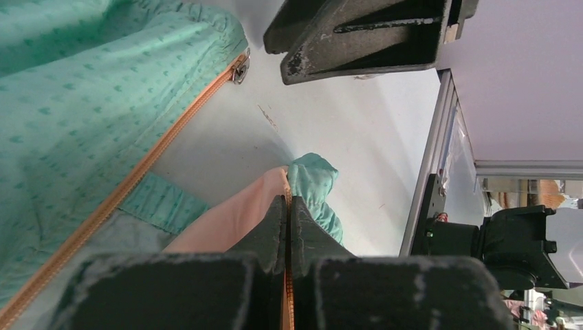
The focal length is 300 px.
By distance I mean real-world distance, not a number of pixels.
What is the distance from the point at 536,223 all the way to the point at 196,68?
0.378 metres

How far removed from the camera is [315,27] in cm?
13.9

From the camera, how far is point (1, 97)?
7.5 cm

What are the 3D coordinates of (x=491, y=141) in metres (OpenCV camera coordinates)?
(0.432, -0.054, 0.639)

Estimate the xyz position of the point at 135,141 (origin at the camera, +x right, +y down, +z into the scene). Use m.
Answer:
(-0.066, -0.010, 0.123)

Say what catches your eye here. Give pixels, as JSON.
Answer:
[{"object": "orange zipper tape", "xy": [286, 302]}]

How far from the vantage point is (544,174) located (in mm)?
633

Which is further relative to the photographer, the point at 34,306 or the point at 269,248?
the point at 34,306

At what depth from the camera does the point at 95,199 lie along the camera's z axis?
0.390 feet

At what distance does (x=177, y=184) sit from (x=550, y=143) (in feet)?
2.372

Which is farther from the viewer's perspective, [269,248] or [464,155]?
[464,155]

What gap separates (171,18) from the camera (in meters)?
0.128

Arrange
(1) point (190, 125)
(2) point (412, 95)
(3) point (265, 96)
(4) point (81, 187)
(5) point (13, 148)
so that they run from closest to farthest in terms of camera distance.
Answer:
(5) point (13, 148) → (4) point (81, 187) → (1) point (190, 125) → (3) point (265, 96) → (2) point (412, 95)

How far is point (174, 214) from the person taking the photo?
0.487 ft

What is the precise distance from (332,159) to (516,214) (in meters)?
0.251

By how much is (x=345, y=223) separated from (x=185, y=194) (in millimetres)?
166

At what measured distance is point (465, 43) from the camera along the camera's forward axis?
1.581ft

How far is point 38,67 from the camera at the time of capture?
0.085m
